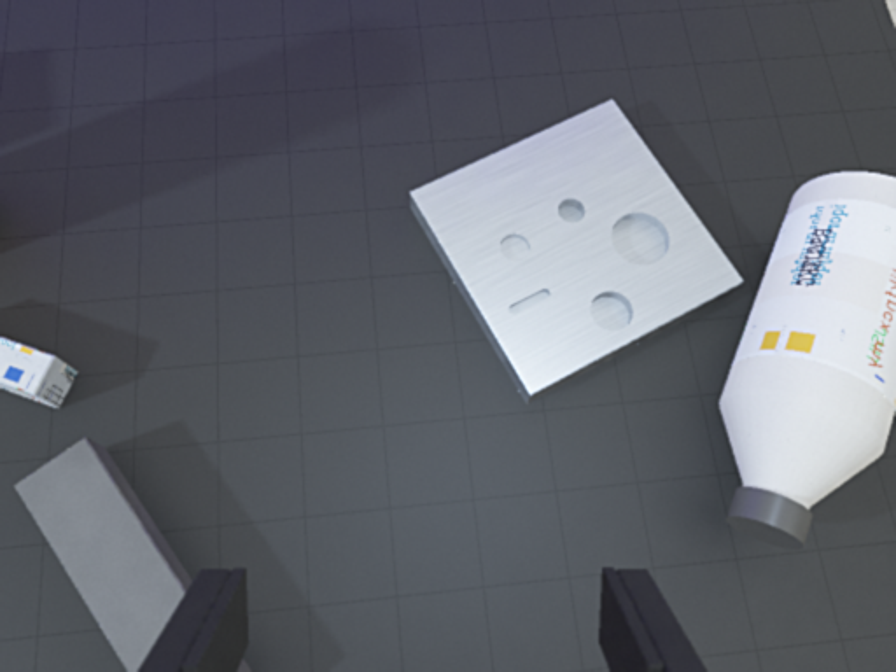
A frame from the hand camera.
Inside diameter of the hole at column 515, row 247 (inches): 0.6 in
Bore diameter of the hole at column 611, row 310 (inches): 0.8 in
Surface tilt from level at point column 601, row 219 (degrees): 0 deg
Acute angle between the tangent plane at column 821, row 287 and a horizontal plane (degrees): 32 deg
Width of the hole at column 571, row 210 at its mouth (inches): 0.5 in
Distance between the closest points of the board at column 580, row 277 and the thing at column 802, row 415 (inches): 0.3 in
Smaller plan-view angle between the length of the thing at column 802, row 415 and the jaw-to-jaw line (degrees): 65 deg
